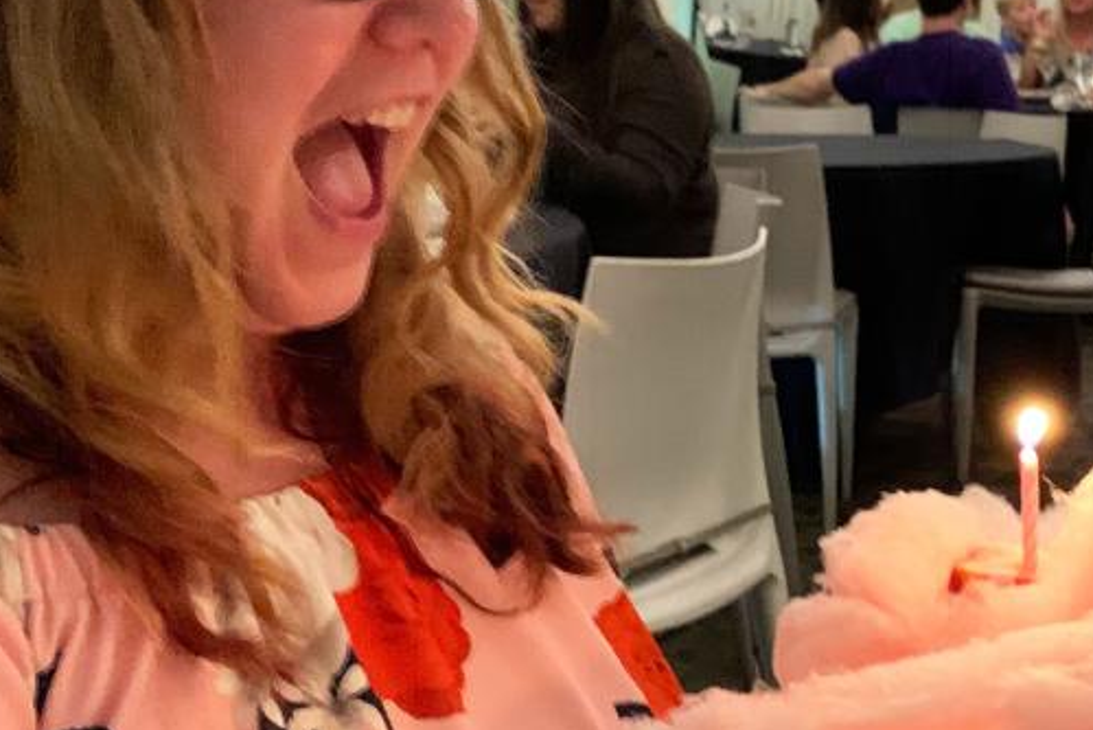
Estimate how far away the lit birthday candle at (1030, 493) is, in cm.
80.2
